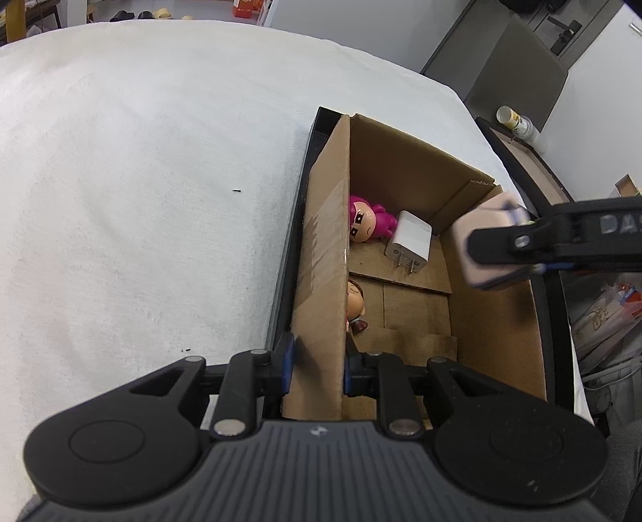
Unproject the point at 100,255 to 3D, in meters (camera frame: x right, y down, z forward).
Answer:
(-0.165, -0.011, 0.183)

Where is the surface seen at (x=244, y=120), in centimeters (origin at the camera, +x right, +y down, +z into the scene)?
(-8.4, -17.1, 30.6)

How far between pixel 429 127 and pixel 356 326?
429mm

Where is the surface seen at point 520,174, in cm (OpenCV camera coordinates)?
(46.9, -22.0, 55.1)

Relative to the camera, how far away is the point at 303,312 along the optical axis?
6.45 inches

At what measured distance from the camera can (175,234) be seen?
21.5 cm

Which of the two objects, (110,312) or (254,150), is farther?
(254,150)

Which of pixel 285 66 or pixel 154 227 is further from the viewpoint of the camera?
pixel 285 66

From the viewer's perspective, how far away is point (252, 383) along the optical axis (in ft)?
0.269

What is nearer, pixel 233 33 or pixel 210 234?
pixel 210 234

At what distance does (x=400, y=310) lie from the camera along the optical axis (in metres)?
0.247

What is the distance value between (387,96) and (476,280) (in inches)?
18.30

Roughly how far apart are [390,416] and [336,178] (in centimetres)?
13.9

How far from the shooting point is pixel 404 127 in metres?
0.430

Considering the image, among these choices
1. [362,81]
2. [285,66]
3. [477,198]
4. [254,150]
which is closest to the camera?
[477,198]

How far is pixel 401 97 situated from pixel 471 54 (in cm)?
62.3

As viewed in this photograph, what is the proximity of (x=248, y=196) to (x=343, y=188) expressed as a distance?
125 millimetres

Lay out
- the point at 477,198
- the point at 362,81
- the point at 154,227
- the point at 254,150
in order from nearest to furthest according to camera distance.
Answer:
the point at 154,227 → the point at 477,198 → the point at 254,150 → the point at 362,81

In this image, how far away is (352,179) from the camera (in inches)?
9.75

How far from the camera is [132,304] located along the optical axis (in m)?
0.179

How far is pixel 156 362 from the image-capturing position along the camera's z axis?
16.9 cm

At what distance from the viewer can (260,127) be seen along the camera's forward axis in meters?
0.308

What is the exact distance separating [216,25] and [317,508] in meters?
0.688
